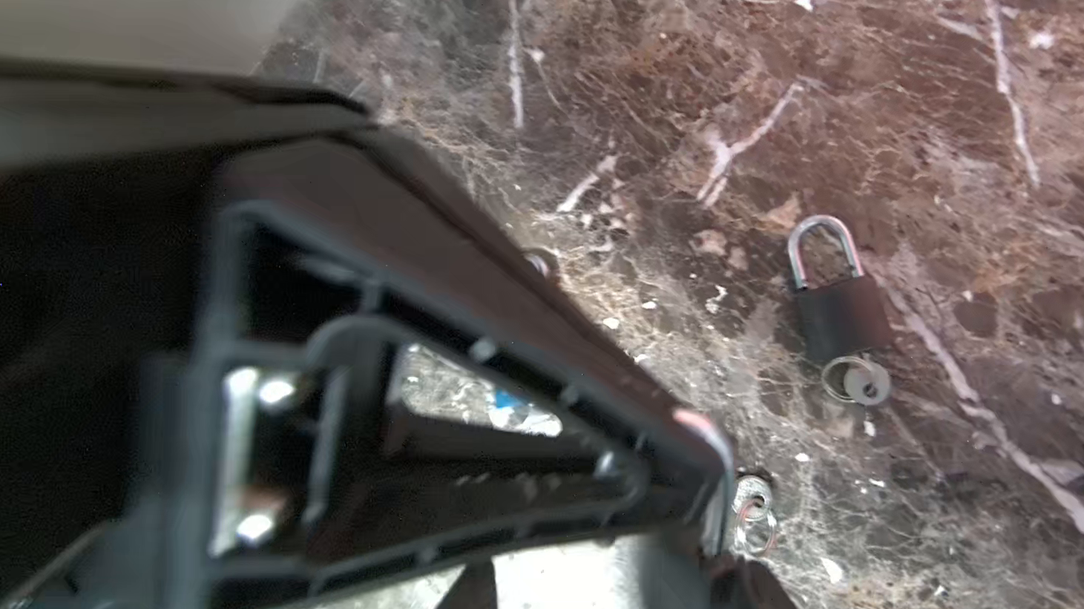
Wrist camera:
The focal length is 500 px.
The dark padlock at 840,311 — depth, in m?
0.203
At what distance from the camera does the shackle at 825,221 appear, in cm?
21.7
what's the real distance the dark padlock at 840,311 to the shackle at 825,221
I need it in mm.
39
